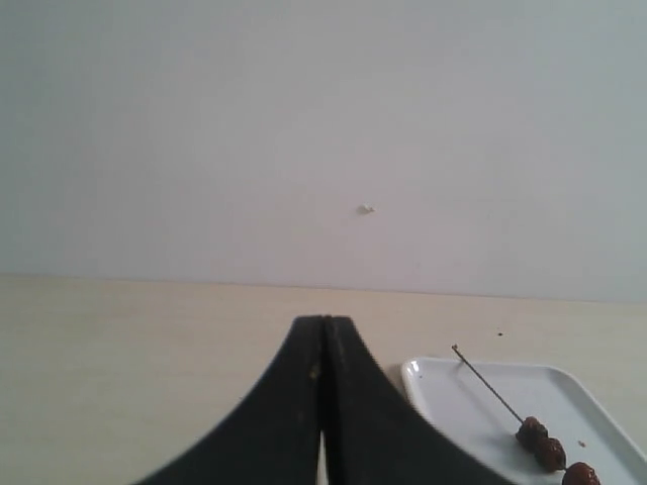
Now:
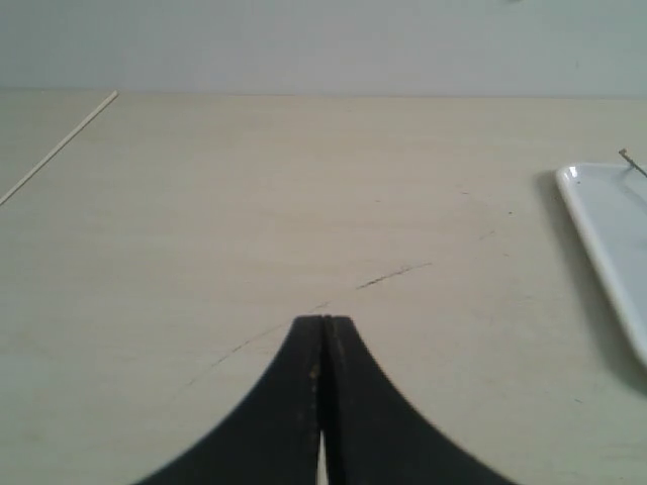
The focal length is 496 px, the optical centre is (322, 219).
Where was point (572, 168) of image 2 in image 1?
[414, 362]
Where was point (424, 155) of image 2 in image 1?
hidden
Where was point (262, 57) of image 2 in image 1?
[137, 248]
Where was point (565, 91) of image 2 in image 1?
[409, 288]
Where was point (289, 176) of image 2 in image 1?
[151, 372]
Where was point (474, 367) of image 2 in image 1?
out of view
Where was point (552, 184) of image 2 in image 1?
[398, 378]
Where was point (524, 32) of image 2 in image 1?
[371, 240]
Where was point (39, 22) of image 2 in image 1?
out of view
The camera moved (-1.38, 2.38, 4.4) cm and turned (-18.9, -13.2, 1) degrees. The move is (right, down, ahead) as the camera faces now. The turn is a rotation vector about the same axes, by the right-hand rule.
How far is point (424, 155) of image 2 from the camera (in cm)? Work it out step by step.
Same point in image 1: hidden, so can't triangulate
Depth by eye ≈ 54.0 cm
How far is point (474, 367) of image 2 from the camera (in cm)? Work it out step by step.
Same point in image 1: out of view, so can't triangulate
Depth by eye ≈ 31.7 cm
